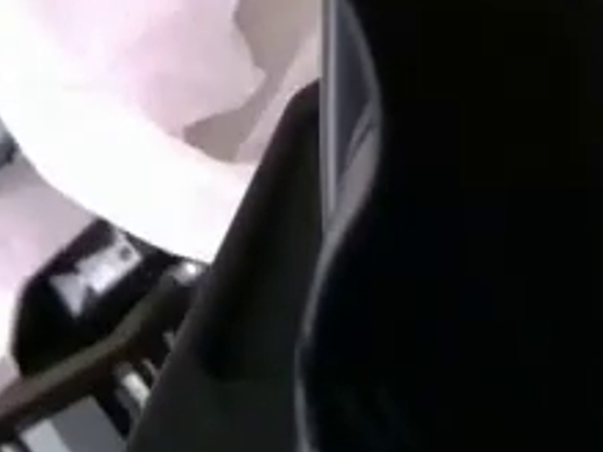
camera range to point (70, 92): 19 cm
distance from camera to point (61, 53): 19 cm
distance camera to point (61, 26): 19 cm
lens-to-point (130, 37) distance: 21 cm
